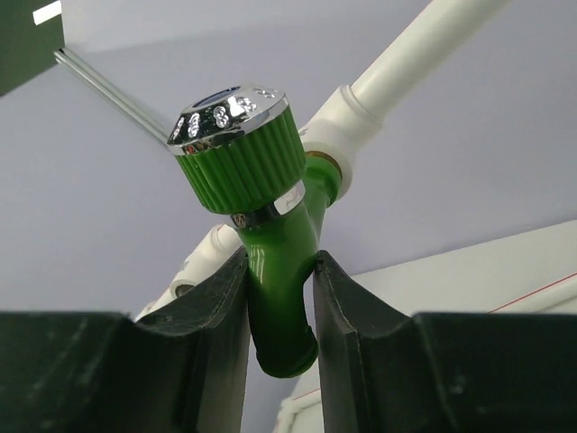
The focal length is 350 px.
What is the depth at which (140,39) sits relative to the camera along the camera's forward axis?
0.690m

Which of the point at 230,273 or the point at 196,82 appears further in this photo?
the point at 196,82

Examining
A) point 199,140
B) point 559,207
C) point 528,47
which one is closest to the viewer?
point 199,140

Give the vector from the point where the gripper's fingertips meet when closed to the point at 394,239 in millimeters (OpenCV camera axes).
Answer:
(229, 33, 615)

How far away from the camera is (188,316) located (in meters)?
0.079

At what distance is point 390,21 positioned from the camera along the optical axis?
43.6 cm

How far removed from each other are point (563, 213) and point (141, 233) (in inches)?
32.20

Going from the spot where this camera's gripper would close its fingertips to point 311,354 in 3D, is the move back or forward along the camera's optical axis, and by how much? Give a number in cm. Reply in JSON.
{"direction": "back", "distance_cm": 3.6}

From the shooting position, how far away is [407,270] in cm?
77.5

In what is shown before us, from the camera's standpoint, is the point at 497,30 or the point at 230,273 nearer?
the point at 230,273

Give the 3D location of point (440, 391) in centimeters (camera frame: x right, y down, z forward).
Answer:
(1.3, 1.5, 3.0)

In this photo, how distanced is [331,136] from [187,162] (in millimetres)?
93

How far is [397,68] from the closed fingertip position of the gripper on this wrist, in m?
0.101

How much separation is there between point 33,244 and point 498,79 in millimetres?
884

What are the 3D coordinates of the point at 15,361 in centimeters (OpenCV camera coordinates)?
(-2.4, 1.3, 3.1)

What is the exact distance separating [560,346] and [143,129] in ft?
3.195

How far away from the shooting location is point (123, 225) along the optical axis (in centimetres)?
81.8

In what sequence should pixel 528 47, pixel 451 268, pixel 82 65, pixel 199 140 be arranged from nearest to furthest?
pixel 199 140, pixel 528 47, pixel 451 268, pixel 82 65

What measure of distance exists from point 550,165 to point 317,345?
0.503 m

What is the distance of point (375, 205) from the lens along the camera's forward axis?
713 millimetres

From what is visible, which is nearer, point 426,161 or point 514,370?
point 514,370

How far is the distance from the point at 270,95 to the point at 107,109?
925 mm

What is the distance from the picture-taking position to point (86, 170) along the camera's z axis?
0.816 meters

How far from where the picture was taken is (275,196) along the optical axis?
10.3 centimetres

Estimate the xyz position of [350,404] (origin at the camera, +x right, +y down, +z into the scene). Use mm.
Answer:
(11, 34, 64)

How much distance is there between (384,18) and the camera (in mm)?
438

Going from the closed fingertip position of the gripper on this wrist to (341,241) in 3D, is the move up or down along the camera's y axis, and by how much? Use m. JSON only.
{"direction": "down", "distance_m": 0.044}
